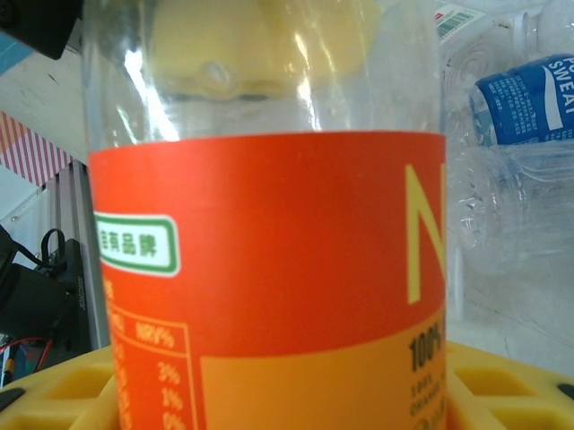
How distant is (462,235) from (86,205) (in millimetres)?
465

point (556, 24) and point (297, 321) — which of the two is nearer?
point (297, 321)

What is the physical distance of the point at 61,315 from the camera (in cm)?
34.8

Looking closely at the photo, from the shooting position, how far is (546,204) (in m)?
0.149

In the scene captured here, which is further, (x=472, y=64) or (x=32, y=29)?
(x=472, y=64)

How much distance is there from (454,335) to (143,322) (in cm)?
19.4

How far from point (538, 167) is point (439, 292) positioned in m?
0.137

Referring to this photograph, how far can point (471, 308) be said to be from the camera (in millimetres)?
198

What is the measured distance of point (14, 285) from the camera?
0.318 meters

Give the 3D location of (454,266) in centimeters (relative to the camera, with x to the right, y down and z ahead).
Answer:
(10.5, 3.1, 21.5)

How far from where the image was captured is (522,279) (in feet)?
0.638

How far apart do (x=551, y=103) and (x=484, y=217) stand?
6.7 cm

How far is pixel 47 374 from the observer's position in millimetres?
68

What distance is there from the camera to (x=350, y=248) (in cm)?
4.5

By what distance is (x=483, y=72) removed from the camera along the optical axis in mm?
217

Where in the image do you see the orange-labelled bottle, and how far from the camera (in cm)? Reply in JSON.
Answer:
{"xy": [269, 269], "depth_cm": 4.3}

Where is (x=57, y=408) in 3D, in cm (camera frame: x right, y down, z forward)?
(-3.7, 3.2, 5.7)

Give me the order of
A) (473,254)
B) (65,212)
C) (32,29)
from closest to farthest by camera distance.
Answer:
(32,29) < (473,254) < (65,212)
